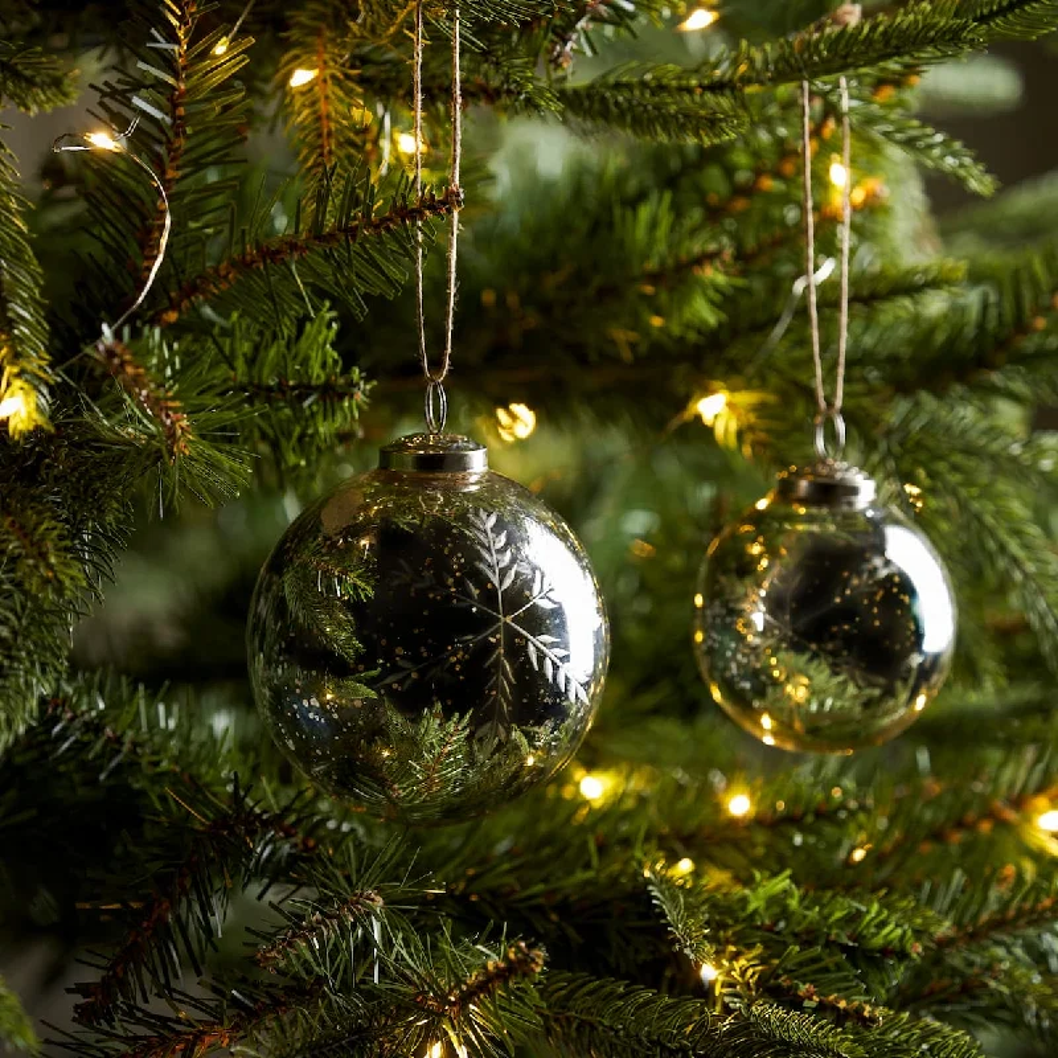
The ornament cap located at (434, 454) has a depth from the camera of 37.8 cm.
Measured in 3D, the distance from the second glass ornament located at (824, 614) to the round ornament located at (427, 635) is 11.9 cm.
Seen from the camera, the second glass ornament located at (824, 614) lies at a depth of 43.0 cm.
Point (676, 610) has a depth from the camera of 57.2 cm.
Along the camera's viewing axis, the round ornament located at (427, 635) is 35.7 cm out.
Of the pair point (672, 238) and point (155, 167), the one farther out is point (672, 238).
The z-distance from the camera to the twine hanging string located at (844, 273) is 45.4 cm.
